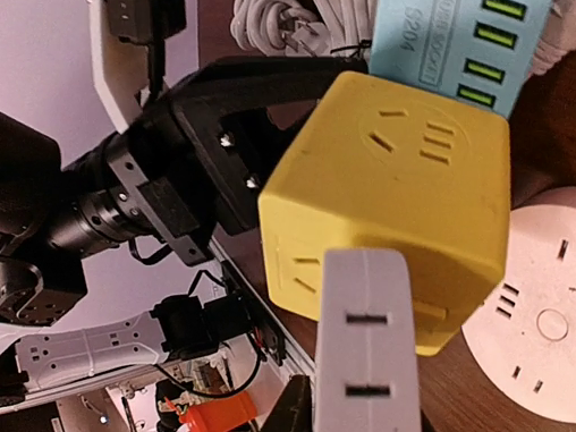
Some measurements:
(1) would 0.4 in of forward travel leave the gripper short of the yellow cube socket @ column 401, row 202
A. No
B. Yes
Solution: B. Yes
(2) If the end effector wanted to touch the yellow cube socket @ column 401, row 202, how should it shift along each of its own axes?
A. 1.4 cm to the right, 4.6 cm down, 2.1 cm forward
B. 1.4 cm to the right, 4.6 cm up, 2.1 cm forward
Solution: B. 1.4 cm to the right, 4.6 cm up, 2.1 cm forward
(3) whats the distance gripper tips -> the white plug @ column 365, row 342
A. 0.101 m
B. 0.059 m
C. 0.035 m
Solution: C. 0.035 m
